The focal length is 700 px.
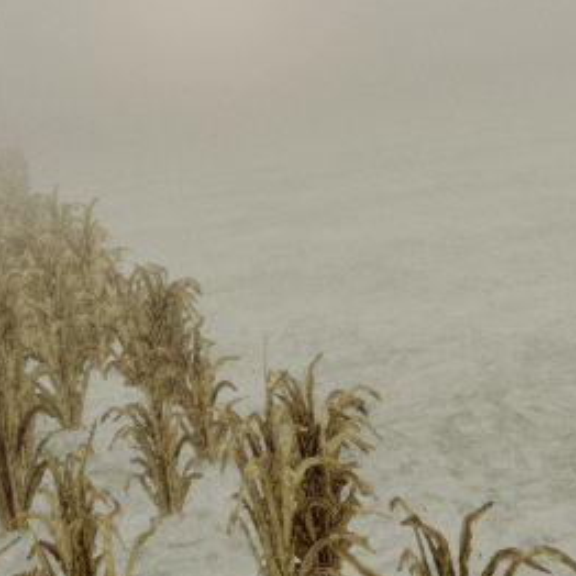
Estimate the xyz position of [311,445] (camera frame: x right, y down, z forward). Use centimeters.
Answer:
(13, 92, 443)

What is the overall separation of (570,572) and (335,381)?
3.35 metres

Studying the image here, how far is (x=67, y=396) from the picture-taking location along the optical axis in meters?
6.78

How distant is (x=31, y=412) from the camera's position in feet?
17.7

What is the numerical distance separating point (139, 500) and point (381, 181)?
1473 centimetres

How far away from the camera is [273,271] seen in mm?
12117

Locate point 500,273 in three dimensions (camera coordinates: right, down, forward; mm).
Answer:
(3068, -269, 10348)

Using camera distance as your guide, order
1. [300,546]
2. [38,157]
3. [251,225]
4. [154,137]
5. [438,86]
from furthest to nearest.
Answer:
[438,86], [154,137], [38,157], [251,225], [300,546]

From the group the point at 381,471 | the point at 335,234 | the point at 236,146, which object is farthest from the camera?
the point at 236,146

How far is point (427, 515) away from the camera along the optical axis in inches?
209

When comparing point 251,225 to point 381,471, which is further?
point 251,225

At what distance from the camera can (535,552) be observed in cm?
287

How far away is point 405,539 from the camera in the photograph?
5.10 metres

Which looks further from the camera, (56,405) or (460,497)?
(56,405)

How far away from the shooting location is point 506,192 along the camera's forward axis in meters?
15.7

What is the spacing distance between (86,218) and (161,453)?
377 centimetres

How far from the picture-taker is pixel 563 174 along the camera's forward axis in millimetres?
16773

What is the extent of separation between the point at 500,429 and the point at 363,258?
6131 mm

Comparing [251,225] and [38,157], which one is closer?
[251,225]

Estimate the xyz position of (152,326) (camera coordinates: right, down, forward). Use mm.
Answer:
(-1322, 334, 6894)

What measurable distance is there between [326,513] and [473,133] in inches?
1014
